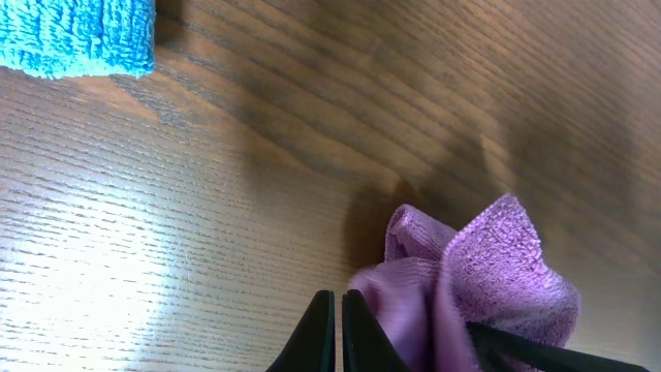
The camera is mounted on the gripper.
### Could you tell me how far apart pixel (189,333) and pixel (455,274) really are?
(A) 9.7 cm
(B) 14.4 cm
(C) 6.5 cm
(B)

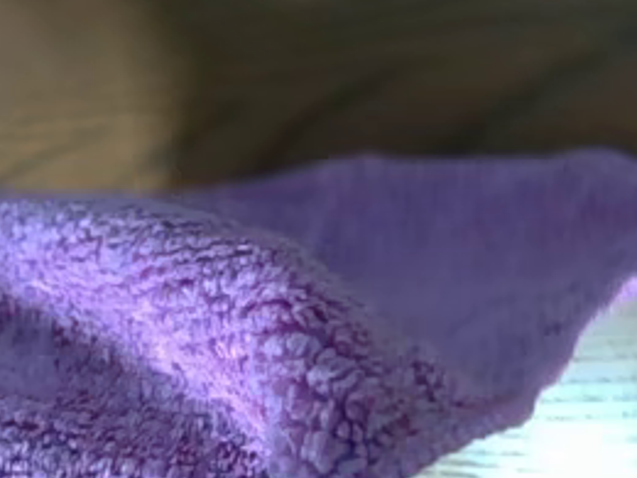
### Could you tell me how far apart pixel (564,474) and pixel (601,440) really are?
2.2 cm.

